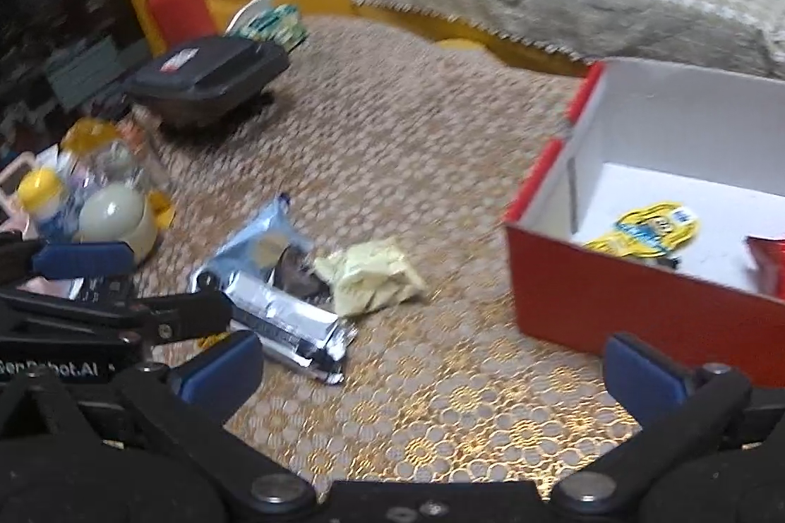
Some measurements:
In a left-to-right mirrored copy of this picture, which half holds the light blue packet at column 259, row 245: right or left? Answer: right
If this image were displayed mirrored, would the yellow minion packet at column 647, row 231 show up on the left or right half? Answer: left
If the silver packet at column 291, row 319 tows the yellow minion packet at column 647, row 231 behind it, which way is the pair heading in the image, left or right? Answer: left
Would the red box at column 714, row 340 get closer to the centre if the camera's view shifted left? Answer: no
